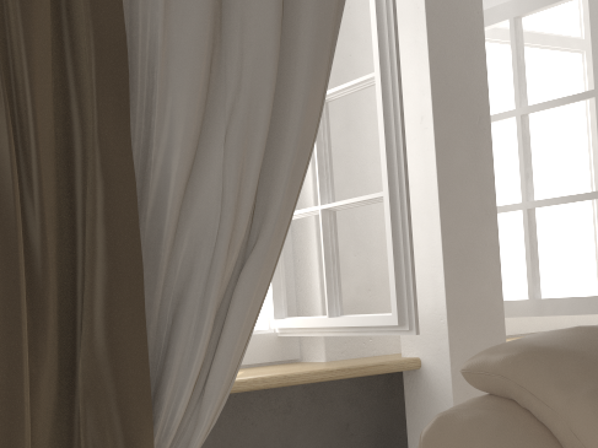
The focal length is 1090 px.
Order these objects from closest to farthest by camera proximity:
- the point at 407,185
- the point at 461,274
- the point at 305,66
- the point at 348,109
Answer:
the point at 305,66 < the point at 407,185 < the point at 461,274 < the point at 348,109

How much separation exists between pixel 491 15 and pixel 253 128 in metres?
1.39

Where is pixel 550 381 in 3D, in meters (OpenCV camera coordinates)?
(0.38, 0.23, 1.59)

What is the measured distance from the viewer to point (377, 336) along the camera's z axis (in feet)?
10.1

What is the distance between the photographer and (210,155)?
81.5 inches

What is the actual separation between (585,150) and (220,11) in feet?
6.80

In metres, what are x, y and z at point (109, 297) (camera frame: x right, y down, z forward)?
(-0.30, 0.12, 1.82)

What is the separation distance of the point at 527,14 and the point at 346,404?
1224 millimetres

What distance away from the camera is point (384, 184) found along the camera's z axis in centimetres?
245

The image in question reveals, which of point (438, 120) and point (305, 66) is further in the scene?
point (438, 120)

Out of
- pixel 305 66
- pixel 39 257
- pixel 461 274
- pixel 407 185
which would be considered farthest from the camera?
pixel 461 274

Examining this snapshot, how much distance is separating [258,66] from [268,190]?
0.76ft

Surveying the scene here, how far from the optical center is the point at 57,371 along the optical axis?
182 centimetres

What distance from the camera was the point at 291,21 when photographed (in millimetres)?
2184

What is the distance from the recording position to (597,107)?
9.39 ft

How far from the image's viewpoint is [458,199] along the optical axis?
110 inches

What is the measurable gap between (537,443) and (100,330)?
726 mm

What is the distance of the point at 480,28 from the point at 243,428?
4.00ft

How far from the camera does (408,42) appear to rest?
9.37ft

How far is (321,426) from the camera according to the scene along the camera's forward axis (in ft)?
9.65

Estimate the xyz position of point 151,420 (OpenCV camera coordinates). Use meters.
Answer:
(-0.24, 0.33, 1.83)

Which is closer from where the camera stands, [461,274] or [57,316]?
[57,316]
